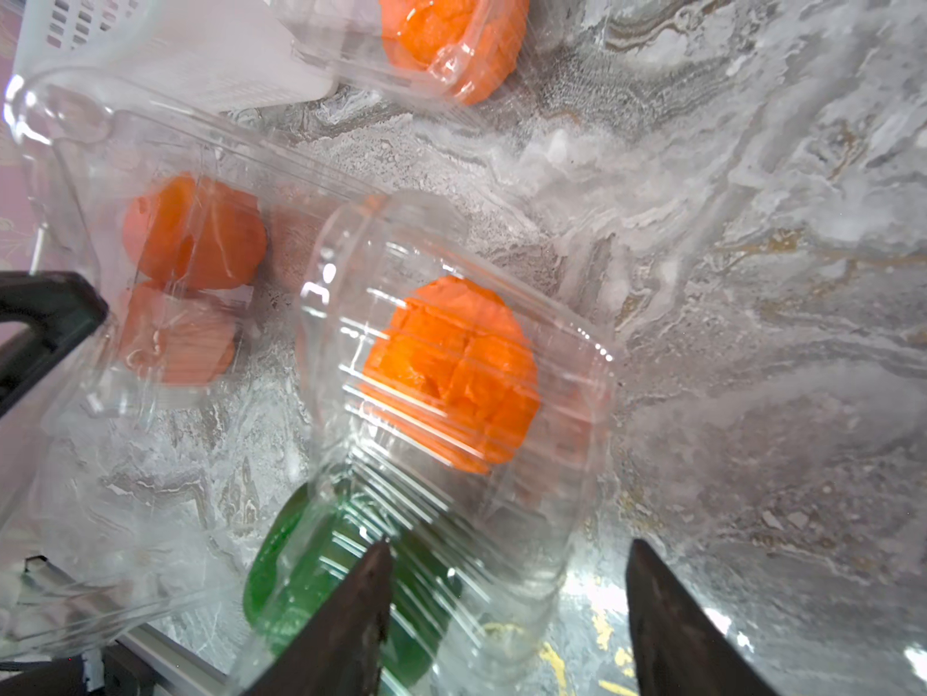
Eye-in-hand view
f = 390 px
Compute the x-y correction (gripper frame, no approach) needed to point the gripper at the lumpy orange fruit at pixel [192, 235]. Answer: Left by 19.6 centimeters / up by 3.4 centimeters.
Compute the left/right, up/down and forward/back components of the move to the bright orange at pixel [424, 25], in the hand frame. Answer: Left by 3.4 centimeters / up by 12.4 centimeters / forward by 13.2 centimeters.
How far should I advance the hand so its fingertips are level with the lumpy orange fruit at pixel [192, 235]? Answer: 18.0 centimeters.
